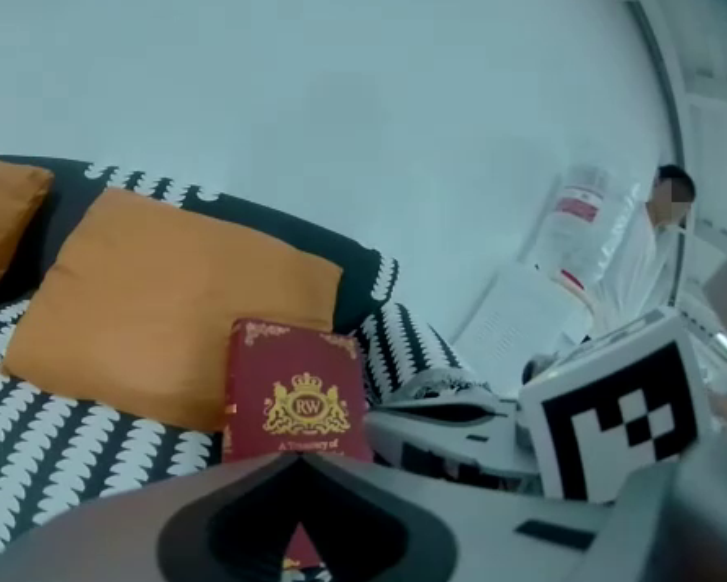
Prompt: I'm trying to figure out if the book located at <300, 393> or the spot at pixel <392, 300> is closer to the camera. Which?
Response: The book located at <300, 393>.

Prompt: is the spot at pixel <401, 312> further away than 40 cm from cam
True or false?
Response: True.

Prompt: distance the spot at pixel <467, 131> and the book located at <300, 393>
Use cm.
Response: 76.4 cm.

